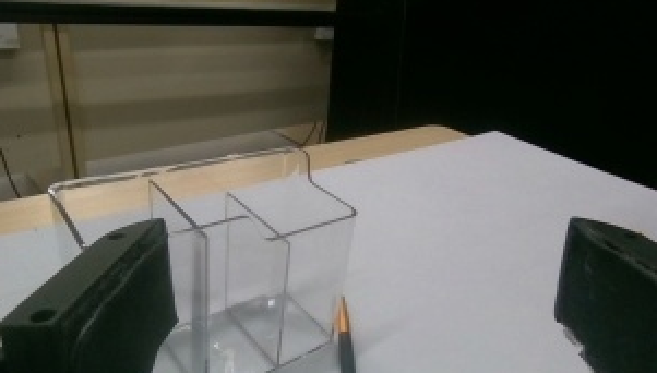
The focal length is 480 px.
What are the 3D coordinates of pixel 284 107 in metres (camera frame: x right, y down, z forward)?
(-0.179, -0.320, 1.958)

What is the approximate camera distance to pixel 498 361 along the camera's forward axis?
0.276m

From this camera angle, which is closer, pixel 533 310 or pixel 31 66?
pixel 533 310

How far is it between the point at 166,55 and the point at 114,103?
0.224 meters

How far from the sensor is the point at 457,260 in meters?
0.373

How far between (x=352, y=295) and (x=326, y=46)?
5.908 feet

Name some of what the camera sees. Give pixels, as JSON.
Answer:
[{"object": "clear divided holder", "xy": [217, 267]}]

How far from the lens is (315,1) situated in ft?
5.761

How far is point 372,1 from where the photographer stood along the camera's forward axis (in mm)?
1514

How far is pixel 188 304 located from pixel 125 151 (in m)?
1.475

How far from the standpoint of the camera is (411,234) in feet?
1.322

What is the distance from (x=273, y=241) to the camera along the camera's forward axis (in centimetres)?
20.7

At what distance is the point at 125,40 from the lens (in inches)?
55.36

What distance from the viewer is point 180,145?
5.459ft

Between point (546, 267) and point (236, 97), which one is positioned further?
point (236, 97)

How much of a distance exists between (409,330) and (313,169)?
0.959ft

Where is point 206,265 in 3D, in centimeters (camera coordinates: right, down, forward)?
(-4.9, 3.2, 18.9)
